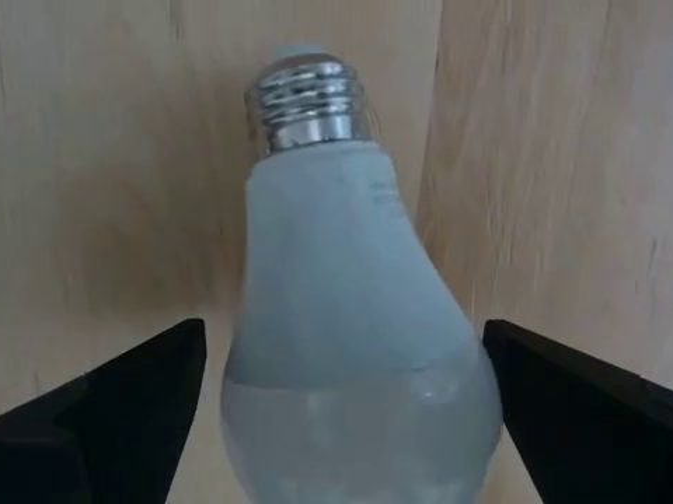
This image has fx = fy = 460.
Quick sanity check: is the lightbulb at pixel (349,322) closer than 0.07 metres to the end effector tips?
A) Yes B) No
A) Yes

